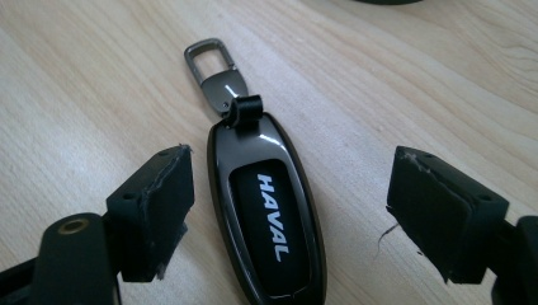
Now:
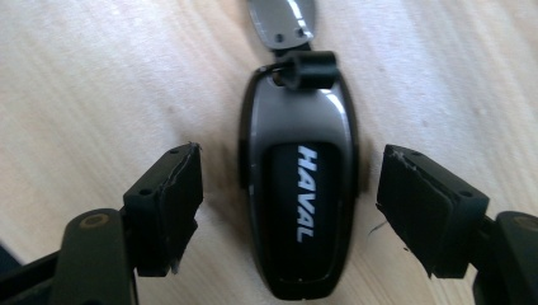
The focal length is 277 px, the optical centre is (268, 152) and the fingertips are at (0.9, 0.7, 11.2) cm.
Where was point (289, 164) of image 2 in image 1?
[253, 189]
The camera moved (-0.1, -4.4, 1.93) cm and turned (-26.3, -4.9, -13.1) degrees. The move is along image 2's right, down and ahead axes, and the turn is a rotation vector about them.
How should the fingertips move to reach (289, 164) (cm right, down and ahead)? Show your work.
In image 1: (253, 189)
Lens distortion: small
With the camera's turn undone = (253, 189) rotated by (26.3, 4.9, 13.1) degrees = (284, 58)
Parallax in y = 58 - 164 = -106 px
Pixels from centre = 58 - 152 = -94 px
Depth = (focal length · move down - pixels from centre · move ahead) / parallax = (277 · (-4.4) - (-94) · 1.93) / (-106) = (-1218.8 - (-181.42)) / (-106) = -1037.38 / (-106) = 9.8 cm
Right of the camera = (x - centre x) · depth / focal length = (289 - 268) · 9.8 / 277 = 0.7 cm
Down from the camera = (y - centre y) · depth / focal length = (164 - 152) · 9.8 / 277 = 0.4 cm
From the fingertips = (right, down, depth) - fingertips = (0.7, 0.4, 9.8) - (0.9, 0.7, 11.2) = (-0.2, -0.3, -1.4) cm
Is that point where the fingertips would close? yes
